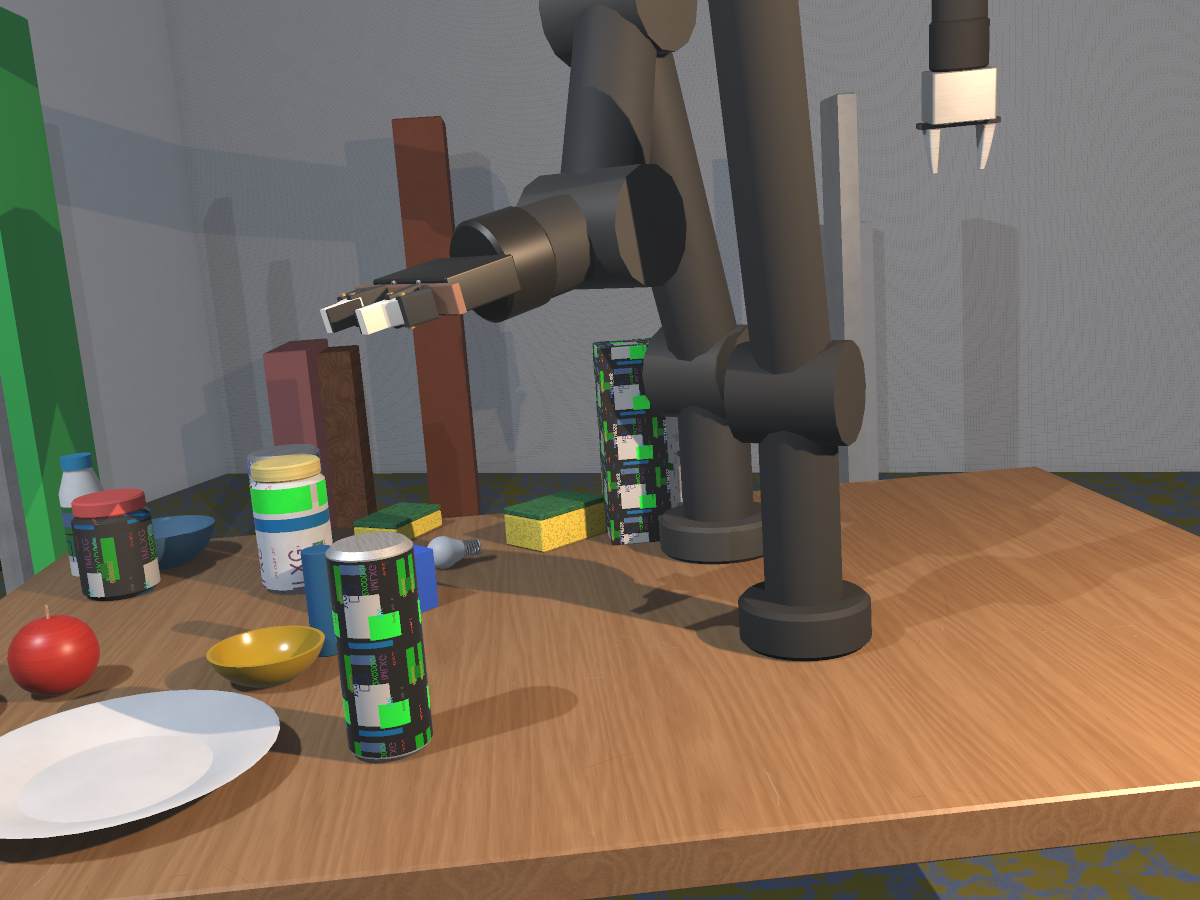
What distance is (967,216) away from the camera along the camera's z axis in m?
3.951

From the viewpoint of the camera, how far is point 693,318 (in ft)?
3.326

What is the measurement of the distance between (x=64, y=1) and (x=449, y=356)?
6.746 ft

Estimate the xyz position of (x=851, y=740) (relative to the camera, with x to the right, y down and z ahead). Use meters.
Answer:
(0.151, 0.174, 0.681)

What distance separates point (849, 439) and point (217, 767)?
0.467 metres

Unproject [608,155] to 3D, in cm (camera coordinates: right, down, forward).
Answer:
(0.6, -21.7, 83.4)

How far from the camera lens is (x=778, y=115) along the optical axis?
722mm

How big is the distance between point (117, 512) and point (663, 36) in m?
0.654

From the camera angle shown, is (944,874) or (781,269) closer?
(781,269)

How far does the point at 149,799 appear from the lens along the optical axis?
66.1cm

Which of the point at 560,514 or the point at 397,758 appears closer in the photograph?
the point at 397,758

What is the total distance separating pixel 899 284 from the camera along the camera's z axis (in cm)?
406.6

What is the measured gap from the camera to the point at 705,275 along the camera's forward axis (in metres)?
1.000

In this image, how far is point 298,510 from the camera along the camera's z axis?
1.037m

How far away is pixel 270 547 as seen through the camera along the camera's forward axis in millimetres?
1043

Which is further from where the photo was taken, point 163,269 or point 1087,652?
point 163,269

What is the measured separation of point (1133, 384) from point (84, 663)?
379.6cm
